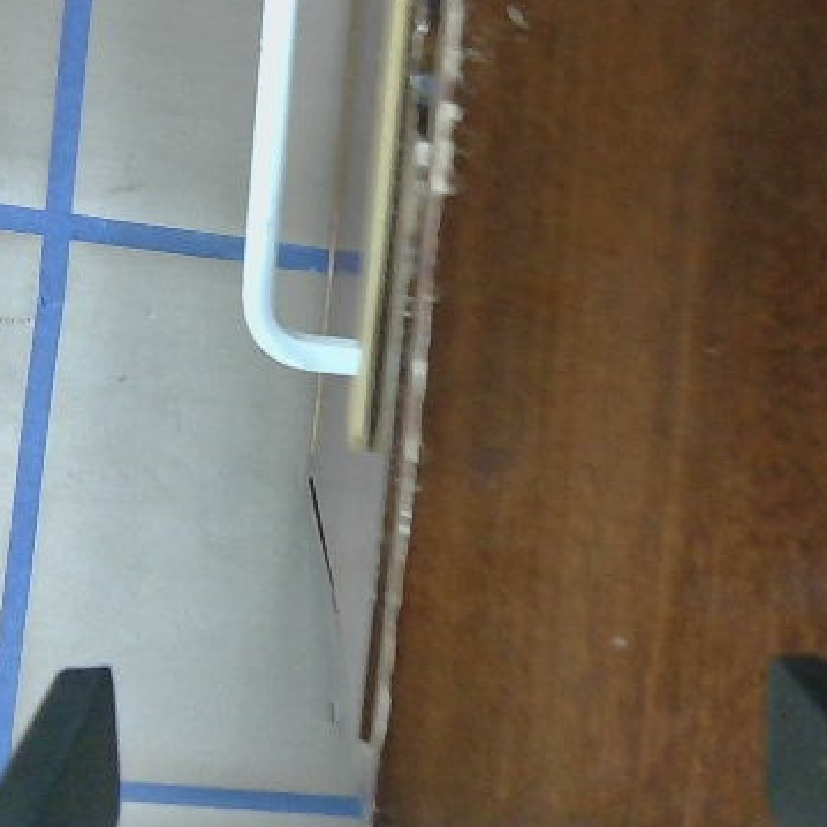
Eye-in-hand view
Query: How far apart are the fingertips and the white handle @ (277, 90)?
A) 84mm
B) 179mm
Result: B) 179mm
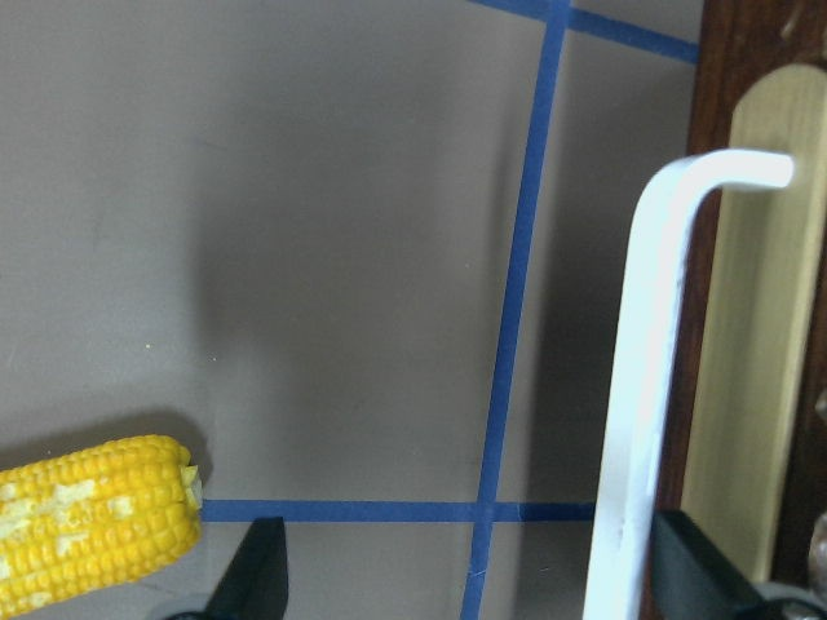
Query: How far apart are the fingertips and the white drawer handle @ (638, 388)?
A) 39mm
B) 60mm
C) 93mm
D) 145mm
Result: B) 60mm
